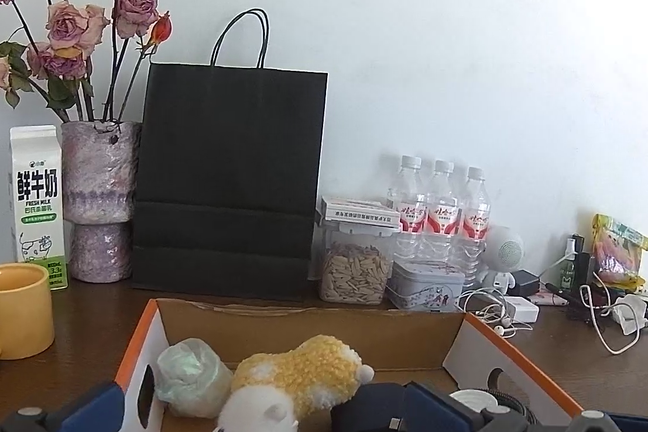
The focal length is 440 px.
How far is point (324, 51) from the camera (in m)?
0.633
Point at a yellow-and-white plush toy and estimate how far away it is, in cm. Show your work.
Location: (320, 373)
Endpoints: (293, 349), (312, 411)
Span in pixels = √((312 - 293)² + (411 - 349)²) = 65 px
True span ≈ 4.9 cm
Depth = focal length · true span / span in pixels = 440 · 4.9 / 65 = 33.2 cm
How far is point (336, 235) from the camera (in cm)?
61.0
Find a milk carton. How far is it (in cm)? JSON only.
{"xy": [37, 238], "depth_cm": 54.6}
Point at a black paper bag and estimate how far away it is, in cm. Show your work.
Location: (229, 140)
Endpoints: (141, 143), (318, 160)
Span in pixels = √((318 - 141)² + (160 - 143)²) = 178 px
True span ≈ 24.7 cm
Depth = focal length · true span / span in pixels = 440 · 24.7 / 178 = 61.1 cm
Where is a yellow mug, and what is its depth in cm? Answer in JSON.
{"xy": [8, 323], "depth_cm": 37.6}
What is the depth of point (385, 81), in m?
0.649
